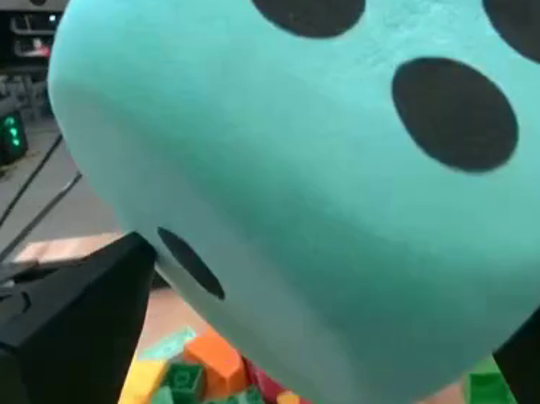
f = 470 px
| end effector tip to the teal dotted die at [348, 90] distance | 5.8 cm. |
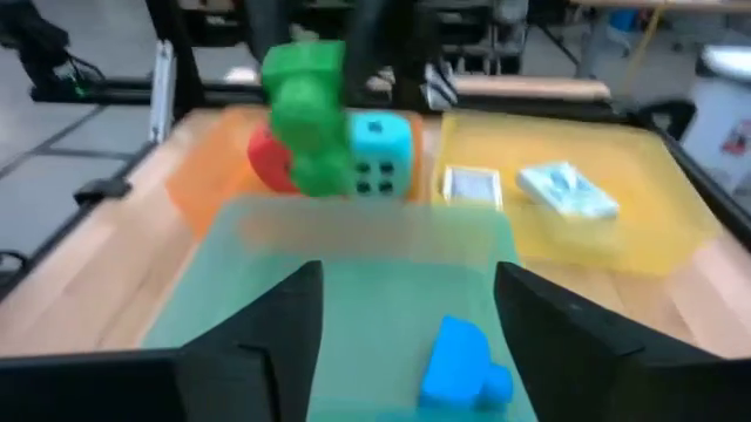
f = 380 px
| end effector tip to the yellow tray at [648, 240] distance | 33.1 cm. |
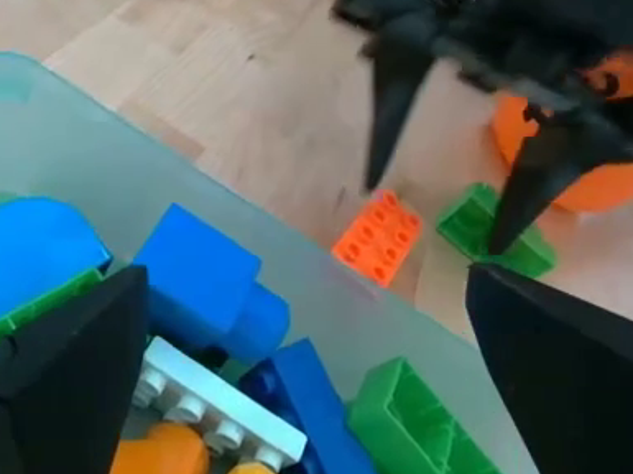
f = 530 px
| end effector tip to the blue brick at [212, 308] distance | 7.3 cm. |
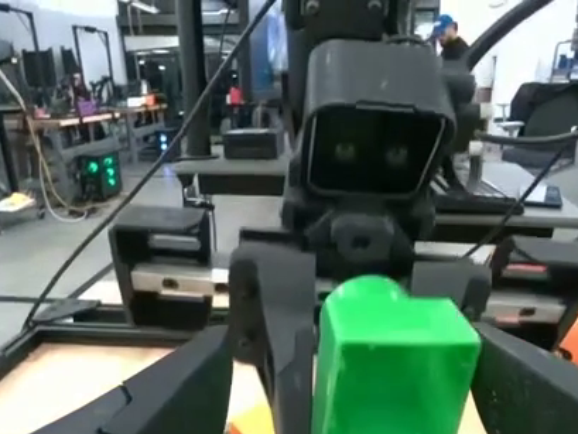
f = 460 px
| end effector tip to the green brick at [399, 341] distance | 2.4 cm. |
